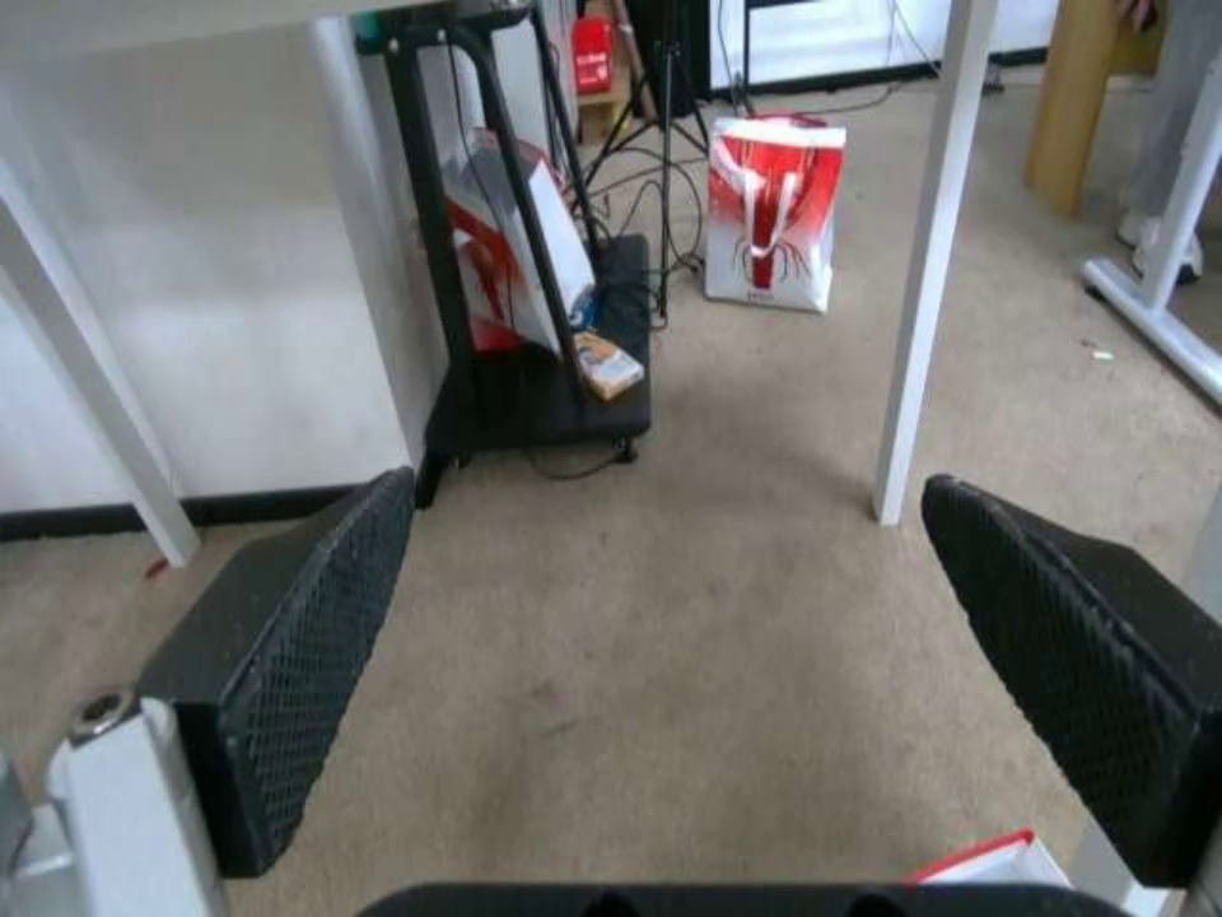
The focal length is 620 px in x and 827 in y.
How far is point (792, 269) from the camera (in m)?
1.368
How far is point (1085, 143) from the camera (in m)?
1.556
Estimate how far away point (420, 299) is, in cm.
112.9
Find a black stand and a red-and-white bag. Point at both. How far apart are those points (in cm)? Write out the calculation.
Black stand: at (507, 399), depth: about 115.8 cm
Red-and-white bag: at (774, 163), depth: about 129.9 cm
Difference in the image plane: about 66.4 cm
Depth difference = 129.9 - 115.8 = 14.1 cm
Distance = sqrt(difference in the image plane^2 + depth difference^2) = sqrt(66.4^2 + 14.1^2) = 67.9 cm
